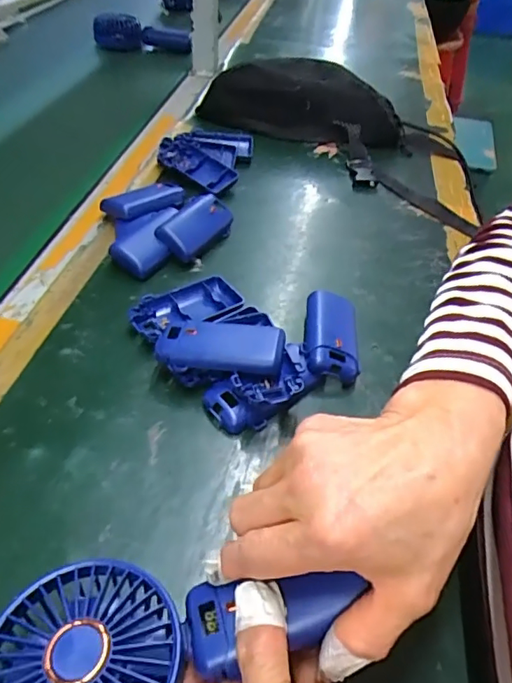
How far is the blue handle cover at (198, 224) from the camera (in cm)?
51.5
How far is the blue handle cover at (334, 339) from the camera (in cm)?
42.5
